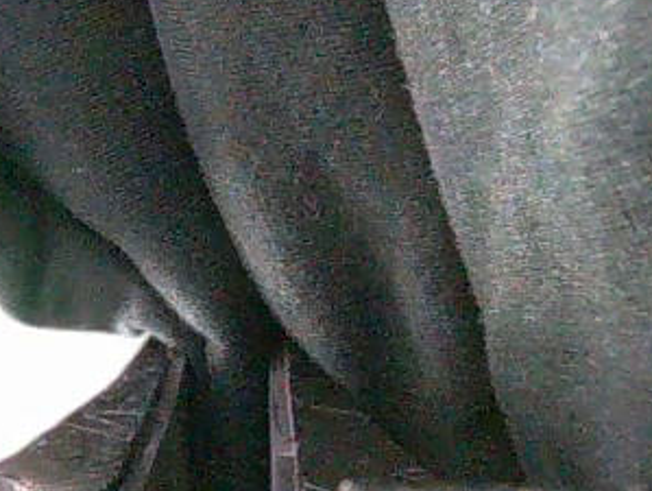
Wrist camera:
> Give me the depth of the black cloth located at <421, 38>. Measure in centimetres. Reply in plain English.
In camera coordinates, the black cloth located at <421, 38> has a depth of 9.7 cm.
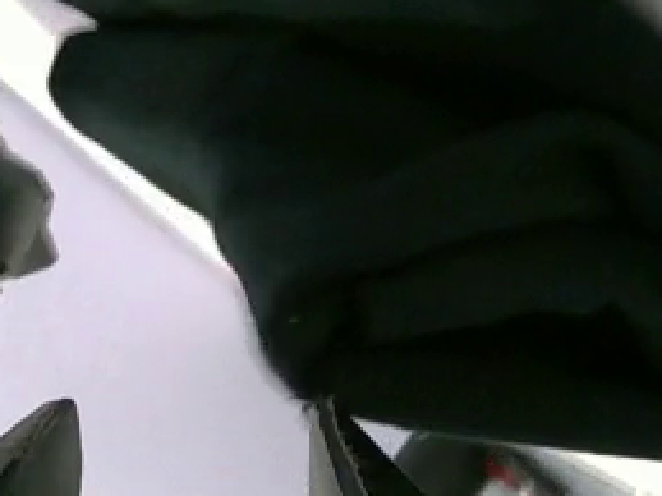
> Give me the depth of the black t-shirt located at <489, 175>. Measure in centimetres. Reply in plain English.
In camera coordinates, the black t-shirt located at <489, 175> has a depth of 17.5 cm.
